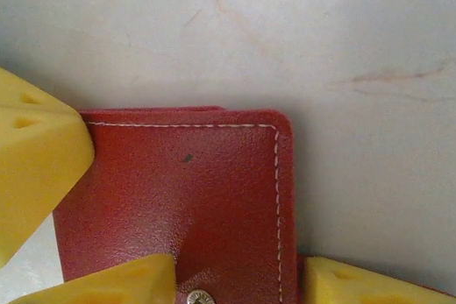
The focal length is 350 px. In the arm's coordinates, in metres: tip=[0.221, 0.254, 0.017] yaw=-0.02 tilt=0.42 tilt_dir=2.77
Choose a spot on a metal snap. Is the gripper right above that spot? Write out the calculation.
Metal snap: pixel (202, 303)
Spot straight below the gripper: (240, 270)
Gap right in the image ~ -0.009 m
Gap up in the image ~ -0.011 m
Image right, in the arm's axes = (cos(yaw), sin(yaw)) = (cos(-0.02), sin(-0.02)) = (1.000, -0.020)
Image up, in the arm's axes = (-sin(yaw), cos(yaw)) = (0.020, 1.000)
Move = gap right * image right + gap up * image up = -0.009 * (1.000, -0.020) + (-0.011) * (0.020, 1.000) = (-0.009, -0.011) m
Goal = tip + move = (0.221, 0.254) + (-0.009, -0.011) = (0.212, 0.243) m
Length of the move = sqrt((-0.009)**2 + (-0.011)**2) = 0.014 m
Lined up (within 0.02 m)? 0.014 < 0.02, so yes
